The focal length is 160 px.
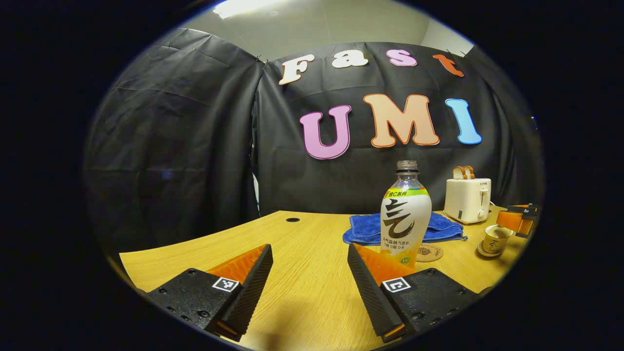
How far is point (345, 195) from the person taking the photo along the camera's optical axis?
0.785 m

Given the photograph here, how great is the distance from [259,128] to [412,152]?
85.6 cm

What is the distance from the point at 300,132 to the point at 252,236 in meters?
0.695

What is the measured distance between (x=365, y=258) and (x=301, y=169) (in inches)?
30.44

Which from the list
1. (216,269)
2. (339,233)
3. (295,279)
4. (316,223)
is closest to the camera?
(216,269)

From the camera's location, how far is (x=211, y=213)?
0.635 m

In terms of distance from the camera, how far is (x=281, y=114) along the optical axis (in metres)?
0.913

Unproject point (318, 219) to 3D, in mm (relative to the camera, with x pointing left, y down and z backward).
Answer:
(-16, 191, -620)

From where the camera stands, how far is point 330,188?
0.812m

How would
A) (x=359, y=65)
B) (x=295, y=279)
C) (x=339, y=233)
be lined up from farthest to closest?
(x=359, y=65) > (x=339, y=233) > (x=295, y=279)

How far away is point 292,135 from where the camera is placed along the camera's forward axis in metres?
0.893

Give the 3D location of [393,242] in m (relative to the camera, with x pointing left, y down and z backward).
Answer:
(-0.097, 0.089, -0.161)

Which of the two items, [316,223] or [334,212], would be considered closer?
[316,223]

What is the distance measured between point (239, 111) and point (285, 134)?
34.1 cm

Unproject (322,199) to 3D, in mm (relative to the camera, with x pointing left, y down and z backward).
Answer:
(-45, 128, -828)

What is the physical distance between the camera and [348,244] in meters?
0.365

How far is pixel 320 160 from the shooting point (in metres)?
0.837

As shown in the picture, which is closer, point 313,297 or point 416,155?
point 313,297

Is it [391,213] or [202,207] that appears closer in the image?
[391,213]

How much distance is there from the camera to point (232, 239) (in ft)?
1.291

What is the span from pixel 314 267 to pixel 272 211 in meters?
0.626

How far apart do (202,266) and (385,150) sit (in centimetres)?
83.3

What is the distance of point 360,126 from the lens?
2.374 ft
